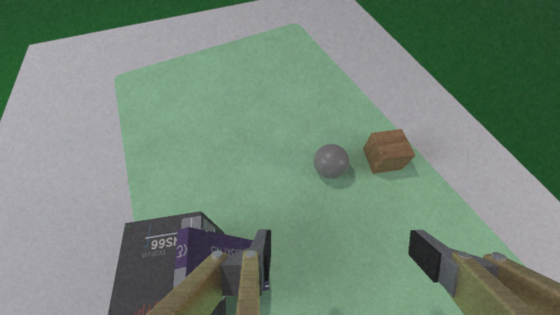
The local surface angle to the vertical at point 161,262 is 90°.
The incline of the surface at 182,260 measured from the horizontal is 22°.
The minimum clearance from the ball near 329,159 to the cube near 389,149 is 3.2 cm.
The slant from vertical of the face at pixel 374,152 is 0°.
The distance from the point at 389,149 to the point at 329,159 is 7.3 cm.
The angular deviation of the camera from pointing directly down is 30°.
